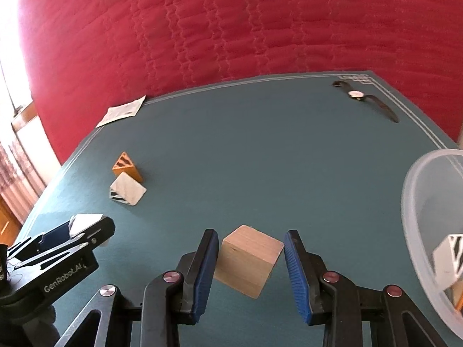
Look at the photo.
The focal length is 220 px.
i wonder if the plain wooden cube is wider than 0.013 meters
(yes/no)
Yes
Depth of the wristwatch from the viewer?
0.345 meters
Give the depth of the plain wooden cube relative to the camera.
0.111 meters
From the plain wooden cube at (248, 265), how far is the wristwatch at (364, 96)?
0.375 meters
